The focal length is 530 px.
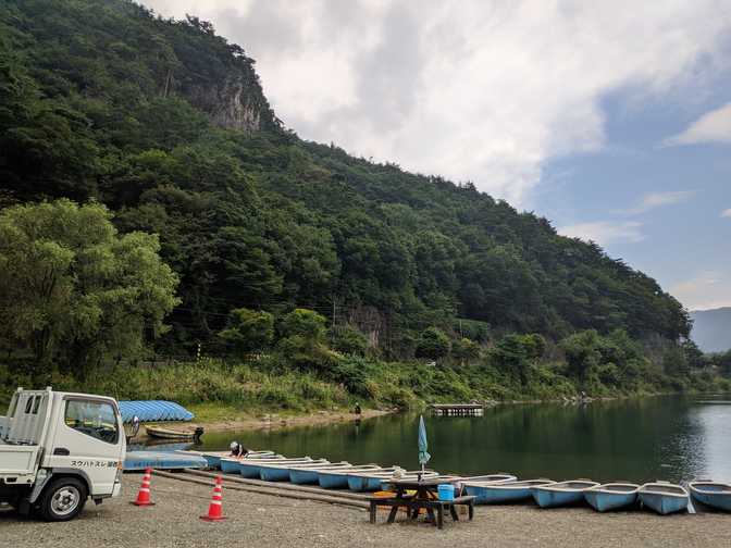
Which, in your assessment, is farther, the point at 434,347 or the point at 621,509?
the point at 434,347

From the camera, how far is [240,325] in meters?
51.1

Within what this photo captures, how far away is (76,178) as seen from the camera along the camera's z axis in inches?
2051

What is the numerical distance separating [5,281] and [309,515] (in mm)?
25802

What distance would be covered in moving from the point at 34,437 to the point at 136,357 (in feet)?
91.0

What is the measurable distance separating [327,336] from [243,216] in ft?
60.1

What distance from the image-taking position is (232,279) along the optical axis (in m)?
59.0

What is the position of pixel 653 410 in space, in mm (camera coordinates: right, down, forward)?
(34315, 16282, 63094)

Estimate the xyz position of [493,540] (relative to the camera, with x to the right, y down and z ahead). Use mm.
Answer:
(2582, 5395, 10688)

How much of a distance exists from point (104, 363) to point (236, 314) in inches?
743

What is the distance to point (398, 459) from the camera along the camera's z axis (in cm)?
2608

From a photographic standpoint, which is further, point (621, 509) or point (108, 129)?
point (108, 129)

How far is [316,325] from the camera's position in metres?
55.4

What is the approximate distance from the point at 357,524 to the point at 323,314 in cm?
6328

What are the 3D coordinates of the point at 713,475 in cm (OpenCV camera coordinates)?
(1575, 914, 2397)

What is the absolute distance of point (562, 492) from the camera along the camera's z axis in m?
15.3

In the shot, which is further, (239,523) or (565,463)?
(565,463)

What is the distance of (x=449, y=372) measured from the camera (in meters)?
76.1

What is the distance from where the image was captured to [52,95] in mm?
70875

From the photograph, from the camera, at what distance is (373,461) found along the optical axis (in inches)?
1000

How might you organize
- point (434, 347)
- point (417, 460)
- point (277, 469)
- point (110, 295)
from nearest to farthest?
point (277, 469), point (417, 460), point (110, 295), point (434, 347)

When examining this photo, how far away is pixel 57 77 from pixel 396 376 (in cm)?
6170

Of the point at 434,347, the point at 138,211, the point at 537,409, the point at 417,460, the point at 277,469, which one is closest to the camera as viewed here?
the point at 277,469
